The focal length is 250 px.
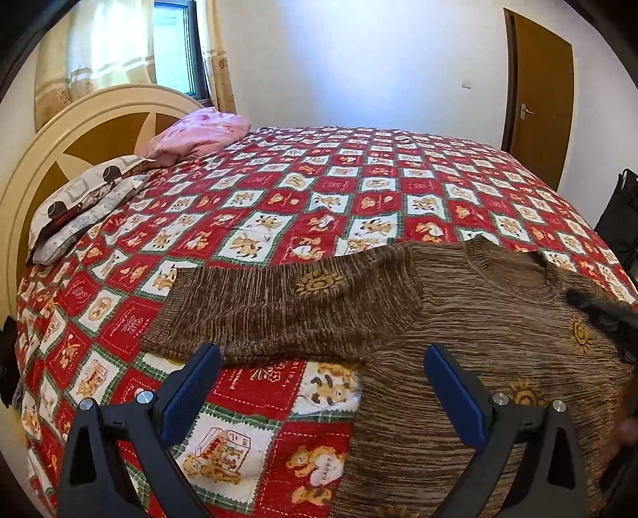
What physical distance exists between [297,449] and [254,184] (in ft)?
1.724

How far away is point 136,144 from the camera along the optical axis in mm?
847

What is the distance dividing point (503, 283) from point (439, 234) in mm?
123

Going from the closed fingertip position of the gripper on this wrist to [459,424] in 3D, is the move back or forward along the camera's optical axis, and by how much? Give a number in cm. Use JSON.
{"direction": "back", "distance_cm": 6.6}

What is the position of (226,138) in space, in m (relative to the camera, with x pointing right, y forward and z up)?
(-0.441, 0.961, 0.629)

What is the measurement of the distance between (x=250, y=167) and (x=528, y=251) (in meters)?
0.689

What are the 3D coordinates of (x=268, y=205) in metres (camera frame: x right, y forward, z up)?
(-0.098, 0.444, 0.129)

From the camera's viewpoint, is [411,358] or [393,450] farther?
[411,358]

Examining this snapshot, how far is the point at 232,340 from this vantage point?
22.1 centimetres

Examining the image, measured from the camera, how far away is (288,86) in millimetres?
1497

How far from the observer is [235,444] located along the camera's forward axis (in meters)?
0.139

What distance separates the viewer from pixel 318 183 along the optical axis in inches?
20.01

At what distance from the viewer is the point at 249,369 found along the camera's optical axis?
7.83 inches

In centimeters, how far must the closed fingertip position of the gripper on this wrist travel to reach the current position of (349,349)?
7.9

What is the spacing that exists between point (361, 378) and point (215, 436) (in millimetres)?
127

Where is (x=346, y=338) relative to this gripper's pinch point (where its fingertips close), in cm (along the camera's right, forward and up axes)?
(2.2, 7.4, -2.1)

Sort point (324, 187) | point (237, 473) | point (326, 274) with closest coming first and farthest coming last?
point (237, 473)
point (326, 274)
point (324, 187)

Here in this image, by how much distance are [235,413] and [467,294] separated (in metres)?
0.255

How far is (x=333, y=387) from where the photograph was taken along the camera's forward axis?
18.5cm

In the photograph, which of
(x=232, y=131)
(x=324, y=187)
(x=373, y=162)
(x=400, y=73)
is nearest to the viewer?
(x=324, y=187)

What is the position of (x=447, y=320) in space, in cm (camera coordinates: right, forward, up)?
(12.3, 21.2, -4.5)

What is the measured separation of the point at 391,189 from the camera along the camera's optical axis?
1.510ft

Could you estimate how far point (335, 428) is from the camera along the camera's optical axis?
153mm

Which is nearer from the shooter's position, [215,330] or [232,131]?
[215,330]

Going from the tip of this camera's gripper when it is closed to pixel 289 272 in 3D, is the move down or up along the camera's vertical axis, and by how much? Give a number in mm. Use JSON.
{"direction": "up", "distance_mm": 36}

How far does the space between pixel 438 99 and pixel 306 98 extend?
107.0 cm
